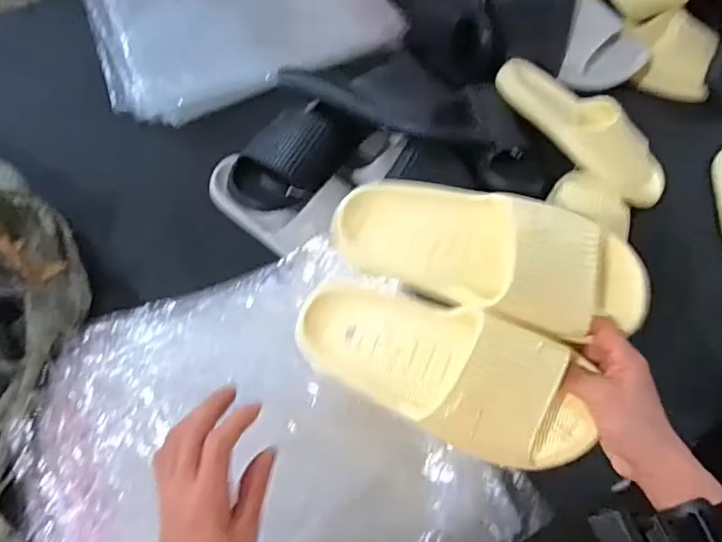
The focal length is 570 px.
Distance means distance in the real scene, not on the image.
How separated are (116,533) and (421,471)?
0.964 feet

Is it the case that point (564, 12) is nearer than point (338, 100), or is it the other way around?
point (338, 100)

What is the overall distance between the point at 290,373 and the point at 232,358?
0.065 meters

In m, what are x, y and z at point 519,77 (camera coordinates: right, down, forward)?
(0.202, -0.247, 0.728)

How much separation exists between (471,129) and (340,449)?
0.392 m

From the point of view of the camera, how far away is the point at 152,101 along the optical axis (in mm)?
773

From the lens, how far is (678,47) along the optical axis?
0.800 metres

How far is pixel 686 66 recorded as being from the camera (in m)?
0.804

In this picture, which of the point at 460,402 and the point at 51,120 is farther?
the point at 51,120

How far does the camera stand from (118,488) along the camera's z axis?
0.548 meters

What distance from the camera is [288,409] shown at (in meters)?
0.585

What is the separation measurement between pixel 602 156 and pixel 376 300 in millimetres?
405

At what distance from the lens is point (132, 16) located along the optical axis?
2.747ft

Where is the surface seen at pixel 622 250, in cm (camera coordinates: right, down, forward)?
(20.7, -1.6, 45.0)

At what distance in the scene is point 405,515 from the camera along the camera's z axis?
0.544 m

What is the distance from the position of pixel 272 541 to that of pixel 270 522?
1.7 centimetres

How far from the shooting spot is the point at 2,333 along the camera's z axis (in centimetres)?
58.4

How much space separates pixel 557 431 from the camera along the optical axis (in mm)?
431

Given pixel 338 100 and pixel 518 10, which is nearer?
pixel 338 100

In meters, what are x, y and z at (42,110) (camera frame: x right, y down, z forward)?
(-0.527, -0.266, 0.943)

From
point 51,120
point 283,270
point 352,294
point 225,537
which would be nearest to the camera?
point 225,537

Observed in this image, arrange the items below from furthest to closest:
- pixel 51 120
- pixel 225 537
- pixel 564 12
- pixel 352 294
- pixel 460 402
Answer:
pixel 51 120
pixel 564 12
pixel 352 294
pixel 460 402
pixel 225 537

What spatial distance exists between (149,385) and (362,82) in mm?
395
